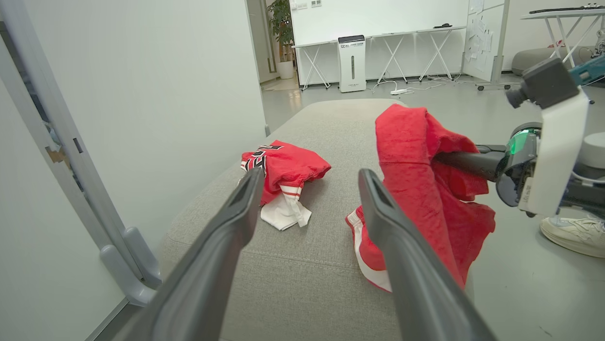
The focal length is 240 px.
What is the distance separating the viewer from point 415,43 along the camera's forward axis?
267.2cm

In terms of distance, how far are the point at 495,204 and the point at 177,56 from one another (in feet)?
3.913

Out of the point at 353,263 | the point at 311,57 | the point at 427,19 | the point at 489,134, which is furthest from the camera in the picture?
the point at 311,57

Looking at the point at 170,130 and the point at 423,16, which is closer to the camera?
the point at 170,130

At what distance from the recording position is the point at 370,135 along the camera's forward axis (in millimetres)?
638

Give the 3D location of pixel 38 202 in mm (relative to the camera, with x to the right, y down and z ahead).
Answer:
(-501, 61, 429)

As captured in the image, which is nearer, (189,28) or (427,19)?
(189,28)

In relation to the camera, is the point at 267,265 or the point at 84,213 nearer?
the point at 267,265

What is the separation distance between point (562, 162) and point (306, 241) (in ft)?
0.964

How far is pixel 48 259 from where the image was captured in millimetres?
442

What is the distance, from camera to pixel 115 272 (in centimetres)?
57.0

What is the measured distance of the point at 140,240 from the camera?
2.051 feet

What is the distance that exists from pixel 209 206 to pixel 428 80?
10.763 ft

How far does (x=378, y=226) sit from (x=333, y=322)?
1.036 ft

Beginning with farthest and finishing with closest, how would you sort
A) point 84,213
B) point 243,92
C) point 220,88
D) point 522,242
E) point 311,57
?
point 311,57, point 243,92, point 220,88, point 522,242, point 84,213

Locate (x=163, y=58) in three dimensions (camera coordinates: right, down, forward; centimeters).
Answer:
(-40.9, -33.0, 68.4)

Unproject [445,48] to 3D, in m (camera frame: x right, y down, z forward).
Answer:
(1.635, -1.396, 2.618)

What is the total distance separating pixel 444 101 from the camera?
2063 mm

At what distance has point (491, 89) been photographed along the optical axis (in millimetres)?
2212

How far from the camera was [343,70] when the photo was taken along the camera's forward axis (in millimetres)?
2919

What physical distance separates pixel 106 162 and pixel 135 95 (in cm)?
19.0

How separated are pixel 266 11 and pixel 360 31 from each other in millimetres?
2148

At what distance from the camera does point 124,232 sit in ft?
1.951
